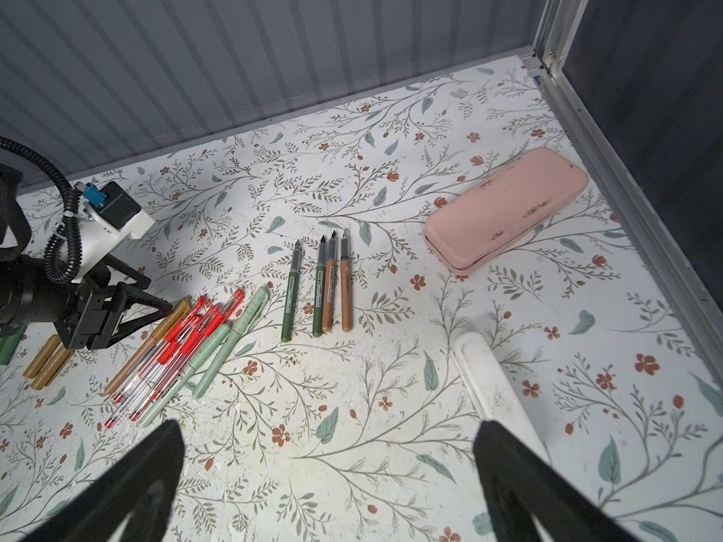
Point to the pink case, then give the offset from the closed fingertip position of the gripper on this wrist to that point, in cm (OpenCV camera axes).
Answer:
(505, 212), offset (15.6, -10.7, 23.5)

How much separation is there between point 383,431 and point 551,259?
23.5 cm

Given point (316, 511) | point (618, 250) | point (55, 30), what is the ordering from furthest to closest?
point (55, 30), point (618, 250), point (316, 511)

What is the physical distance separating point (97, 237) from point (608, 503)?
477 millimetres

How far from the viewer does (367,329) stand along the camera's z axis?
0.34m

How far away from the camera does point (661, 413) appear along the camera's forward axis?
0.875ft

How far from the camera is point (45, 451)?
1.090 feet

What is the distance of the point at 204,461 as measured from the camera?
0.992 feet

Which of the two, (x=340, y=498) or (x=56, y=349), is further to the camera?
(x=56, y=349)

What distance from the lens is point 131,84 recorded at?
0.46 m

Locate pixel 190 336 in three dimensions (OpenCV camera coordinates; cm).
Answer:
(-21.3, 7.5, 35.8)

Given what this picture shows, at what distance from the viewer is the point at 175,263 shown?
421 millimetres

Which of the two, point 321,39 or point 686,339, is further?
point 321,39

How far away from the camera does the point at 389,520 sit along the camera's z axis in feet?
0.86

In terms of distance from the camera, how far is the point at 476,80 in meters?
0.47

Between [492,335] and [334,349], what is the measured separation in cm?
16.1

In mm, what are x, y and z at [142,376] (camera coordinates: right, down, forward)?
(-269, 120, 350)

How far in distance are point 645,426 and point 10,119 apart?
3.155ft
